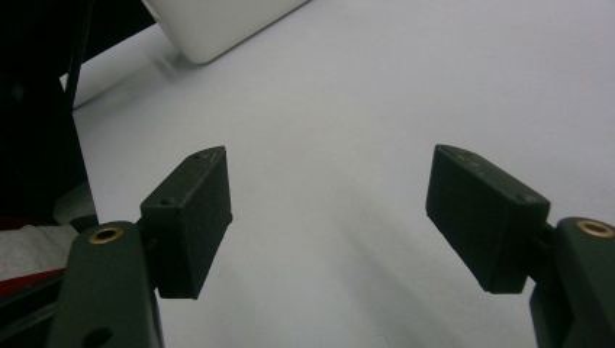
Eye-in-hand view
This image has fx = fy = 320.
Input: How far away from the viewer does the white tray seen at column 219, row 22 sit? (in cm) Digits only.
Output: 33.7
Input: When you look at this picture and think about how far things are from the camera, which would you say is nearer, the surface at column 193, row 174 or the surface at column 579, row 102?
Output: surface at column 193, row 174
Input: What's the straight distance from the surface at column 595, row 76 over to the white tray seen at column 219, row 22? (in cm) Digits only.
Output: 32.4
Input: Guess how far the surface at column 444, row 222 is from the lens. (in cm) Digits only.
Output: 9.8
Input: Is the surface at column 495, row 284 more distant from the camera than 10 centimetres? (Y/N)
Output: N
Input: Give me the direct distance from the surface at column 193, row 174 to the surface at column 444, row 222. (in cm) Digits only.
Output: 7.6
Input: What depth would a depth sensor at the camera report for the surface at column 595, row 76? (in cm) Digits only.
Output: 19.3
